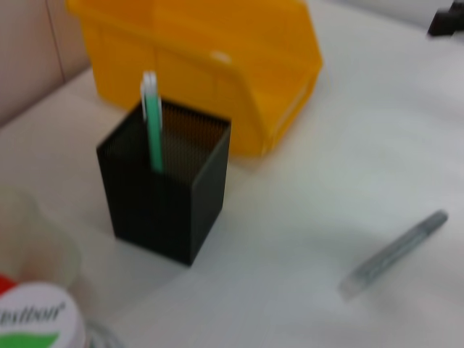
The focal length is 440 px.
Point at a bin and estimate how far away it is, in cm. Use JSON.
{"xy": [228, 80], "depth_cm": 37.0}
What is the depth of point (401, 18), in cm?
68.0
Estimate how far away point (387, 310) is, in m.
0.347
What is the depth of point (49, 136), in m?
0.446
